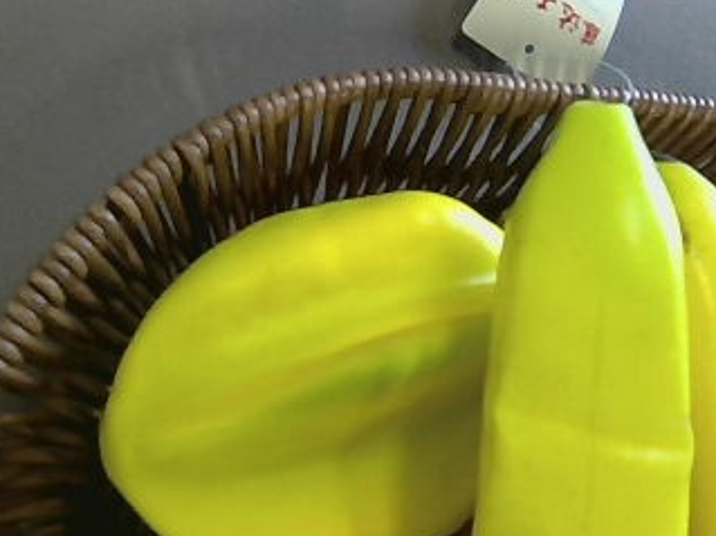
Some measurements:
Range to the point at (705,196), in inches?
Looks like 8.3 inches.

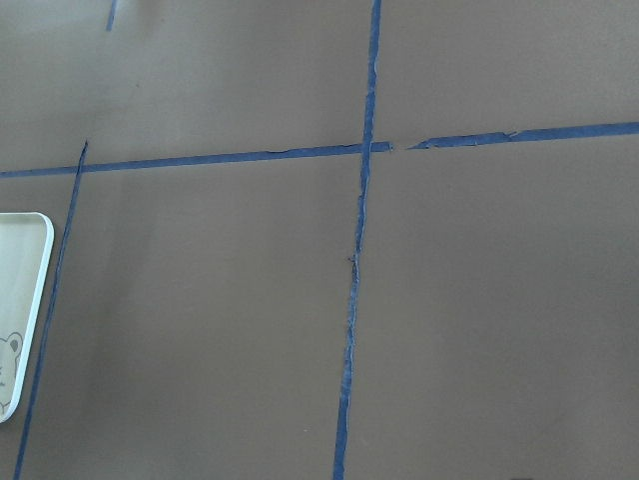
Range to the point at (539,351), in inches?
Looks like 13.9 inches.

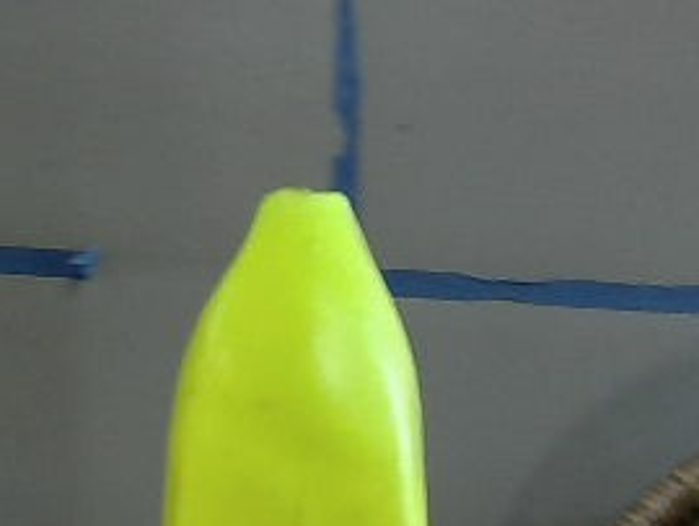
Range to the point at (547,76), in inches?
Looks like 18.0 inches.

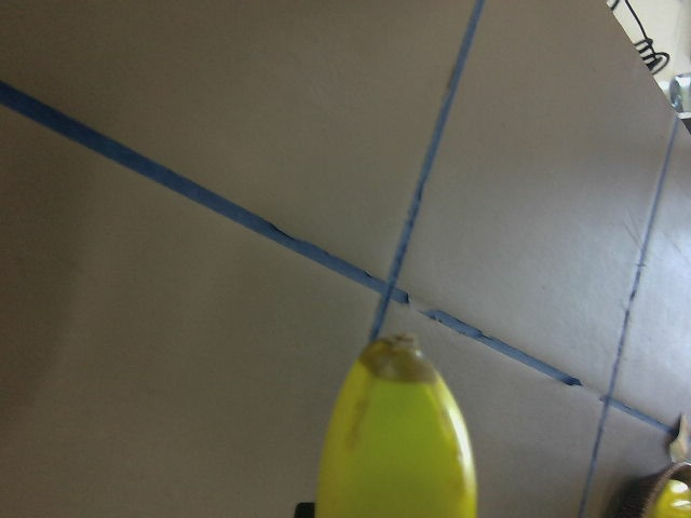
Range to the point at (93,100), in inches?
Looks like 10.3 inches.

